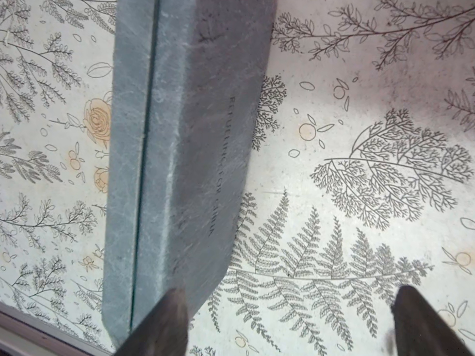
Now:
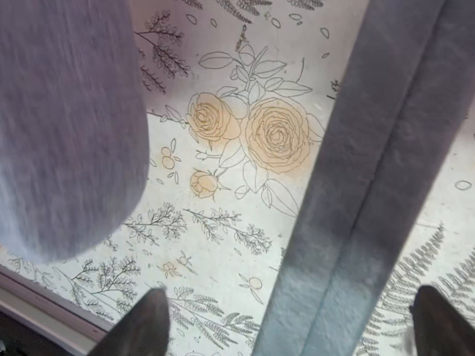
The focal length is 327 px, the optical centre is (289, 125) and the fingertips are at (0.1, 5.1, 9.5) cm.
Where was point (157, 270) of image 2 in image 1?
[79, 265]
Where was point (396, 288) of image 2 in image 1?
[262, 253]
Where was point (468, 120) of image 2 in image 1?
[287, 97]
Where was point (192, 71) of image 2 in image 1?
[83, 81]
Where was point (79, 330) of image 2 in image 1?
[23, 335]
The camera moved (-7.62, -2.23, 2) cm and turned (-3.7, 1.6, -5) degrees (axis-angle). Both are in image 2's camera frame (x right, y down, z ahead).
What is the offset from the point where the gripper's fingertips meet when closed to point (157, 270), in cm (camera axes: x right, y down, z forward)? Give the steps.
Same point in image 1: (79, 265)
Lens distortion: small
With the camera's turn undone = (79, 265) rotated by (3.7, -1.6, 5) degrees = (60, 224)
Disparity in x = 60 − 157 = -97 px
Pixels from centre = 60 − 289 = -229 px
Depth = (focal length × move right − pixels from centre × move ahead) ÷ disparity = (327 × (-7.62) − (-229) × 2) ÷ (-97) = (-2491.74 − (-458)) ÷ (-97) = -2033.74 ÷ (-97) = 21.0 cm
Right of the camera ≈ -8.4 cm
Down from the camera ≈ 8.7 cm
Offset = (right, down, depth) − fingertips = (-8.4, 8.7, 21.0) − (0.1, 5.1, 9.5) = (-8.5, 3.6, 11.5) cm
Between the fingers? no
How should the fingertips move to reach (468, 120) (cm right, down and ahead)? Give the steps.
Same point in image 1: (287, 97)
Lens distortion: small
With the camera's turn undone = (287, 97) rotated by (3.7, -1.6, 5) degrees = (281, 75)
Disparity in x = 281 − 468 = -187 px
Pixels from centre = 281 − 289 = -8 px
Depth = (focal length × move right − pixels from centre × move ahead) ÷ disparity = (327 × (-7.62) − (-8) × 2) ÷ (-187) = (-2491.74 − (-16)) ÷ (-187) = -2475.74 ÷ (-187) = 13.2 cm
Right of the camera = (x − centre x) × depth ÷ focal length = (468 − 289) × 13.2 ÷ 327 = 7.2 cm
Down from the camera = (y − centre y) × depth ÷ focal length = (120 − 125) × 13.2 ÷ 327 = -0.2 cm
Offset = (right, down, depth) − fingertips = (7.2, -0.2, 13.2) − (0.1, 5.1, 9.5) = (7.1, -5.3, 3.7) cm
Between the fingers? no
